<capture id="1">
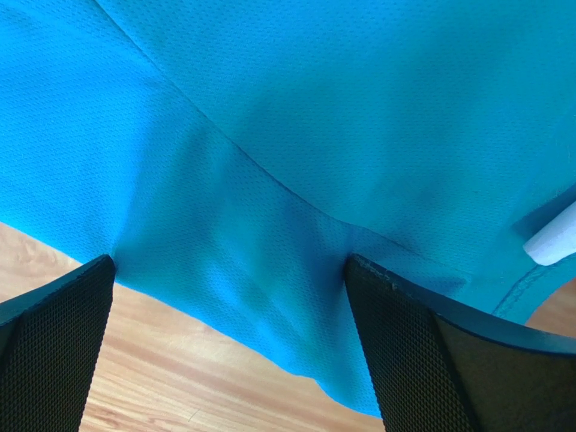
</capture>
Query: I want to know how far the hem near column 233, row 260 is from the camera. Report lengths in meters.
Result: Close to 0.147 meters.
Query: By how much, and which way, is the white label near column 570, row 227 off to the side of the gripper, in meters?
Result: Estimate: 0.111 meters right.
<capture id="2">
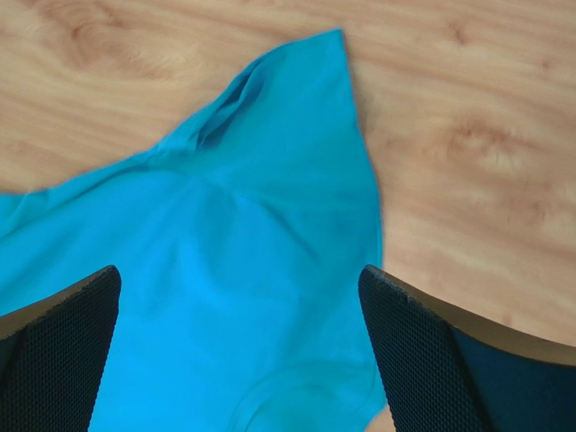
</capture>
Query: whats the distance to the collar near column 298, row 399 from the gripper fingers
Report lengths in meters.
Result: My estimate: 0.202 meters.
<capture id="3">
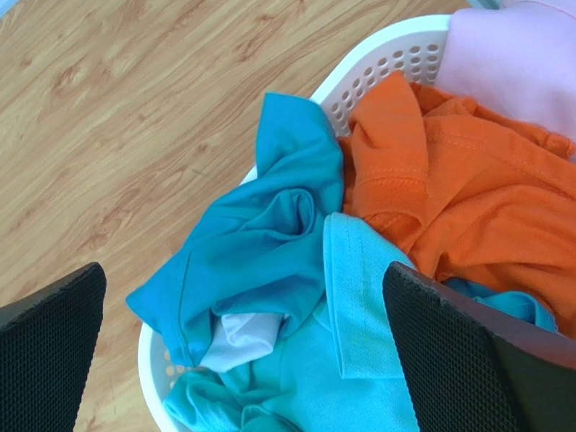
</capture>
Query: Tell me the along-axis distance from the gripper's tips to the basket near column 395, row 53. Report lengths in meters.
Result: That'd be 0.211 meters.
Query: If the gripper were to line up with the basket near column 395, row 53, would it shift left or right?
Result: Going by the photo, right.
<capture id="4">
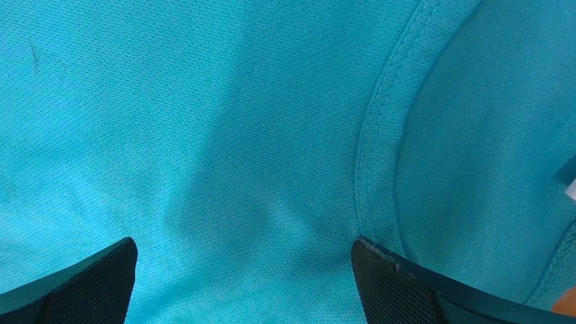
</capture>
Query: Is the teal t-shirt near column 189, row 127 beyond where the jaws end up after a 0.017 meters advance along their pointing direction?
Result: yes
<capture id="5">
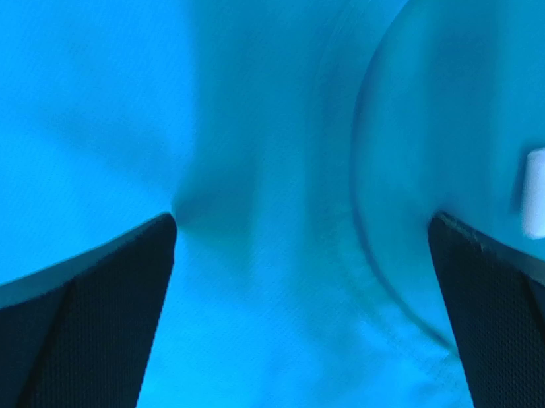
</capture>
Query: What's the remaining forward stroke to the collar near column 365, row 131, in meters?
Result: Approximately 0.018 meters.
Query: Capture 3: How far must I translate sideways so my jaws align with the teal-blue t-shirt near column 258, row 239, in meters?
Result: Close to 0.007 meters right.
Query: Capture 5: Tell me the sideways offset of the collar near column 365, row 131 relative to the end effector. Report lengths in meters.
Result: It's 0.020 meters right.
